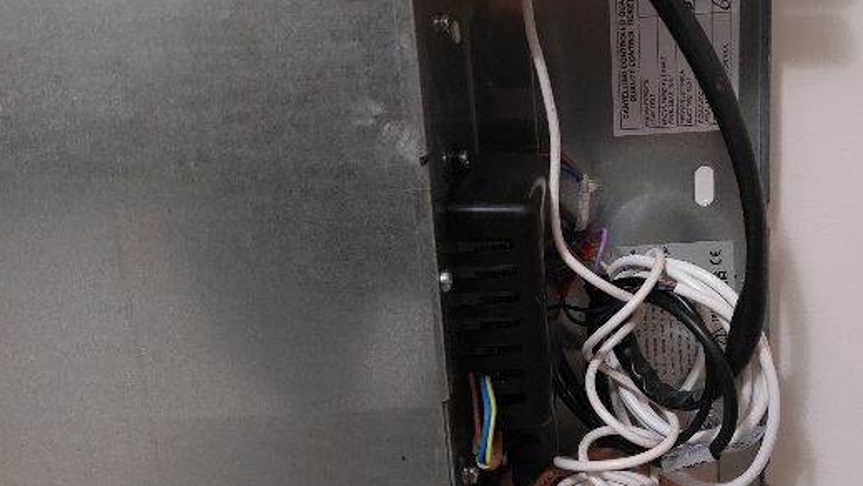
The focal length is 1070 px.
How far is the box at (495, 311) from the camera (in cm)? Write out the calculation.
Edge pixels: (486, 155), (507, 435)
Actual span ≈ 12.7 cm
Span in the image = √((507 - 486)² + (435 - 155)²) = 281 px
Depth = focal length · actual span / span in the image = 1070 · 12.7 / 281 = 48.4 cm
